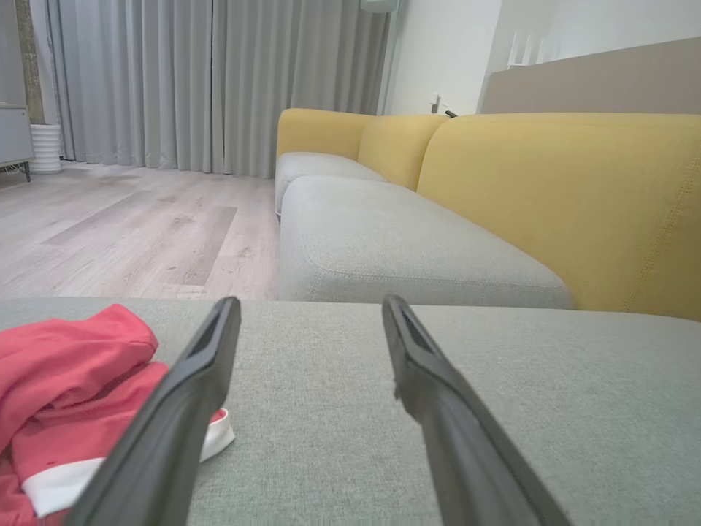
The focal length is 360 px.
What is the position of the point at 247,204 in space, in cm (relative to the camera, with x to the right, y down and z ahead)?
(-69.6, -40.0, 238.3)

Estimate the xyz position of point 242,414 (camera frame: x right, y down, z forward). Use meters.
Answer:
(-0.073, 0.103, 0.231)

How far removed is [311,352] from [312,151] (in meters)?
2.696

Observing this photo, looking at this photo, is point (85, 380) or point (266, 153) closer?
point (85, 380)

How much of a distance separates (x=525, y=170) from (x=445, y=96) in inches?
53.24

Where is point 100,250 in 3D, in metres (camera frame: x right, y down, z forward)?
(-1.013, -0.055, 1.337)

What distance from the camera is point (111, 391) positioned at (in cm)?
18.3

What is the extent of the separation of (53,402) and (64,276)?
1251 mm

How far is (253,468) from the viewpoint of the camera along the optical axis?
7.73 inches

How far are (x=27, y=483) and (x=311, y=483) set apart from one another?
13.9 centimetres

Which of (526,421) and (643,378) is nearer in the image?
(526,421)

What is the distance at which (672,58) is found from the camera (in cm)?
97.9

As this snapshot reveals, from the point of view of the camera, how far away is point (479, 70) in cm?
183.0

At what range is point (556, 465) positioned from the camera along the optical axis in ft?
0.777

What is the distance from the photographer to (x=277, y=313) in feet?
1.225

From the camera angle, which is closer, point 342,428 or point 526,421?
point 342,428

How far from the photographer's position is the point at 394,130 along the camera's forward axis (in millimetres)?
2003

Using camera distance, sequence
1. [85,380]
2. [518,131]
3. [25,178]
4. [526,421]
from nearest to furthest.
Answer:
[85,380] < [526,421] < [518,131] < [25,178]

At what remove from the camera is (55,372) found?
166 millimetres

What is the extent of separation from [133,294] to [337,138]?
207.4cm

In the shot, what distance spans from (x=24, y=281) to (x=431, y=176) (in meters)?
1.548

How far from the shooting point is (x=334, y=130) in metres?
2.751

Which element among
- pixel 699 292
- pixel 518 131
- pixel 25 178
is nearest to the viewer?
pixel 699 292
